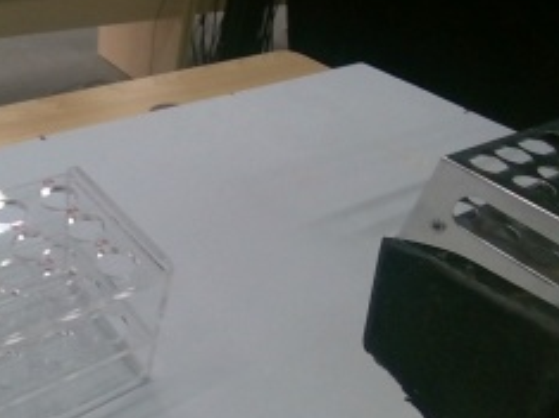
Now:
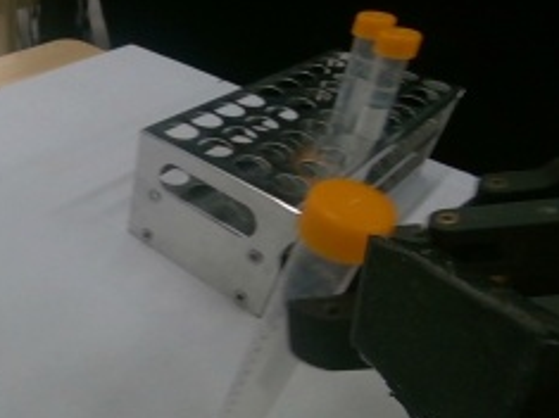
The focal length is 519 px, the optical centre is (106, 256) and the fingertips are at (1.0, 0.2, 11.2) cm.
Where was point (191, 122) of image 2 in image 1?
[496, 155]
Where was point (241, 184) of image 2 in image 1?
out of view
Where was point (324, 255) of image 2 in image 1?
out of view
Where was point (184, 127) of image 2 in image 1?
[490, 159]
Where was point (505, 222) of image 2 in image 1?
out of view
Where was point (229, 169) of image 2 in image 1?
[558, 213]
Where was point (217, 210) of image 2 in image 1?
[523, 253]
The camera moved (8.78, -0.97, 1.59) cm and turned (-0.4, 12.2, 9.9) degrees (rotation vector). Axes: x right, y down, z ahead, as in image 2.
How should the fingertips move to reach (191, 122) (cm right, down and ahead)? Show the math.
Match in image 1: (496, 155)
Lens distortion: small
Without the rotation = (496, 155) rotated by (0.4, -12.2, -9.9) degrees = (326, 114)
Disparity in x = 326 − 191 = 135 px
Pixels from centre = 326 − 106 = 220 px
Depth = (focal length × move right − pixels from centre × move ahead) / disparity = (519 × 8.78 − 220 × 1.59) / 135 = (4556.82 − 349.8) / 135 = 4207.02 / 135 = 31.2 cm
Right of the camera = (x − centre x) × depth / focal length = (191 − 106) × 31.2 / 519 = 5.1 cm
Down from the camera = (y − centre y) × depth / focal length = (122 − 256) × 31.2 / 519 = -8.1 cm
From the fingertips = (right, down, depth) − fingertips = (5.1, -8.1, 31.2) − (1.0, 0.2, 11.2) = (4.1, -8.3, 20.0) cm
If I closed now, would that point be between the fingertips? no
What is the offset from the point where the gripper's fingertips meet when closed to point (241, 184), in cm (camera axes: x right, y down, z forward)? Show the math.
Match in image 1: out of view, so can't triangulate
Depth by eye ≈ 25.7 cm
Right of the camera = (x − centre x) × depth / focal length = (241 − 106) × 25.7 / 519 = 6.7 cm
Down from the camera = (y − centre y) × depth / focal length = (184 − 256) × 25.7 / 519 = -3.6 cm
From the fingertips = (right, down, depth) − fingertips = (6.7, -3.6, 25.7) − (1.0, 0.2, 11.2) = (5.7, -3.8, 14.5) cm
If I closed now, would that point be between the fingertips? no
